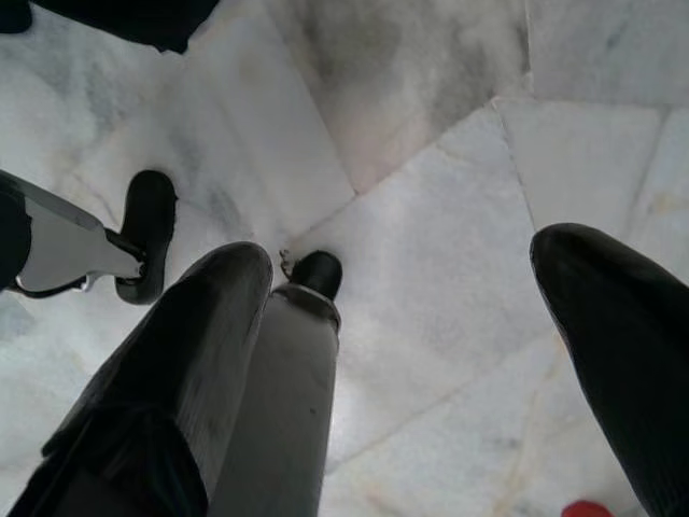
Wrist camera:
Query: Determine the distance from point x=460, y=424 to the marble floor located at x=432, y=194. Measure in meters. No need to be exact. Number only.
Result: 0.35
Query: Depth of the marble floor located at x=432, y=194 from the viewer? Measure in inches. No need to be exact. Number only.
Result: 24
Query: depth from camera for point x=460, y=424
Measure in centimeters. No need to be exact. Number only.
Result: 66
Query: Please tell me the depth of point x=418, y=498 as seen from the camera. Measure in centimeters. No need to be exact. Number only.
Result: 67
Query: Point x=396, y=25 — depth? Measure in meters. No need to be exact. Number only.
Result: 0.57
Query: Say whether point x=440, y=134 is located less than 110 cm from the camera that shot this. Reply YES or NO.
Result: YES
